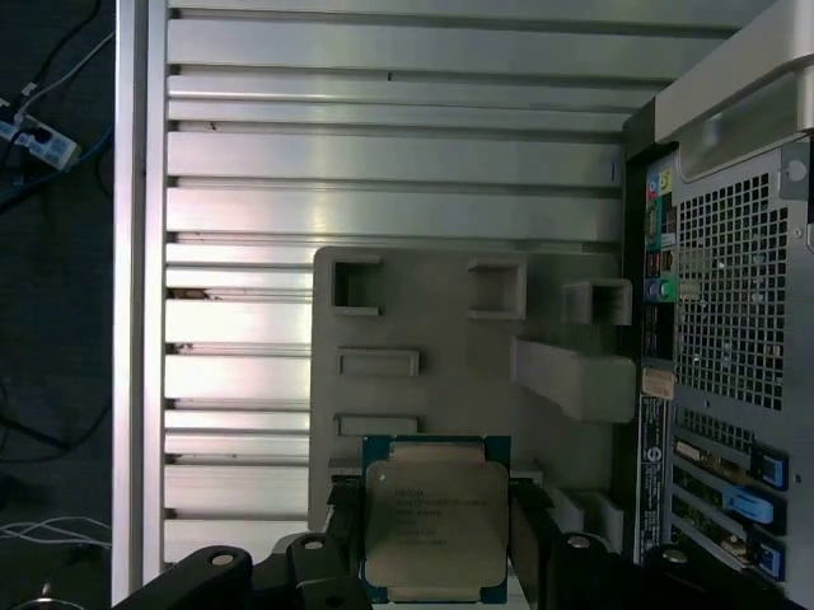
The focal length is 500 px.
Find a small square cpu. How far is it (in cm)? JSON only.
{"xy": [436, 489], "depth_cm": 14.4}
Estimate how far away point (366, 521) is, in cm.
14.3
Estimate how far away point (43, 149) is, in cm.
112.3
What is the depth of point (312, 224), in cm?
35.8
